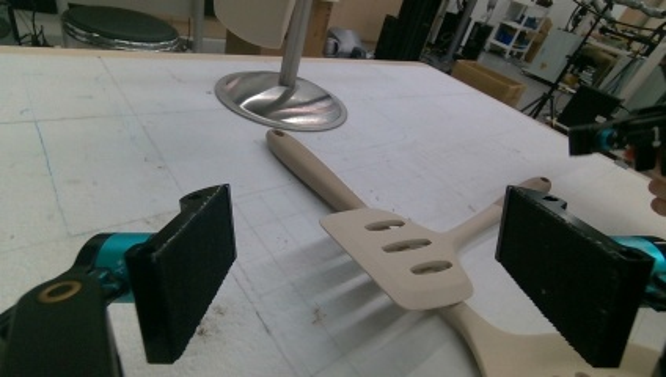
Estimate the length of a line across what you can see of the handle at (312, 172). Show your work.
Actual size ≈ 2.1 cm
Edges: (305, 181), (323, 161)
Size in pixels = √((323 − 305)² + (181 − 161)²) = 27 px
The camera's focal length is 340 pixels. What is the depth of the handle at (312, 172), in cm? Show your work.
Depth = focal length × actual size / size in pixels = 340 × 2.1 / 27 = 26.4 cm
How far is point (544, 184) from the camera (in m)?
0.345
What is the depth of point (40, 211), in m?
0.186
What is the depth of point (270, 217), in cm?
23.0
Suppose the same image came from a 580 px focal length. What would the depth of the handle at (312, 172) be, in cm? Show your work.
Depth = focal length × actual size / size in pixels = 580 × 2.1 / 27 = 45.1 cm
